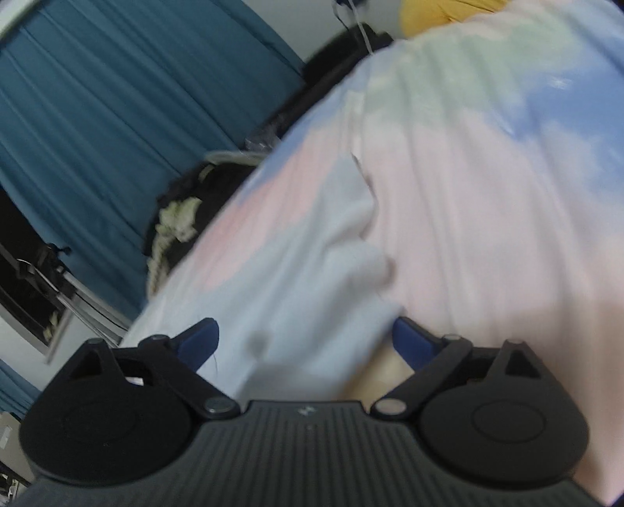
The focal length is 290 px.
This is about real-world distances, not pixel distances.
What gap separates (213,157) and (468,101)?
105.9 centimetres

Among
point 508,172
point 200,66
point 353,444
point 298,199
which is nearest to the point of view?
point 353,444

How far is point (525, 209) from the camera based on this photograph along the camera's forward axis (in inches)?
4.33

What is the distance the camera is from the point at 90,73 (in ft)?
3.186

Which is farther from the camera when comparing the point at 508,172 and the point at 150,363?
the point at 508,172

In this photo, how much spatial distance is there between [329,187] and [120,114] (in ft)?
4.703

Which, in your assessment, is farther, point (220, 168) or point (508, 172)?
point (220, 168)

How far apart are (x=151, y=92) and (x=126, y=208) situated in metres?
0.607

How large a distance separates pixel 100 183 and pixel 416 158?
1488 mm

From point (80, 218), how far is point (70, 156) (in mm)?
328

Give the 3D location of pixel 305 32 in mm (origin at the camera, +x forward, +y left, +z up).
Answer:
(1224, -1, 1175)

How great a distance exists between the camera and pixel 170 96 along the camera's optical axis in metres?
1.204

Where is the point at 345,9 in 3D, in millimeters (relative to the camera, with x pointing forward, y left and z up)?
(911, -172, 1040)

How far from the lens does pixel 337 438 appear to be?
48mm

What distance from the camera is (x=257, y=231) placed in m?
0.309

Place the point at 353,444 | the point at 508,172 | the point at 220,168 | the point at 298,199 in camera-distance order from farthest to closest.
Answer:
the point at 220,168
the point at 298,199
the point at 508,172
the point at 353,444

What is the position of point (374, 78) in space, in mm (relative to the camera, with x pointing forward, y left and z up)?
(377, -106, 266)

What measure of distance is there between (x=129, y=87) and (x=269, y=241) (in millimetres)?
1436

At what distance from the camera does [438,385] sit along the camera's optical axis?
0.063 metres

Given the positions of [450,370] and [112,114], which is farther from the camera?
[112,114]

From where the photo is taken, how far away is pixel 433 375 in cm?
6.7

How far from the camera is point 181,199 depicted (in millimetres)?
1104

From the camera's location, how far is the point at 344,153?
0.279m
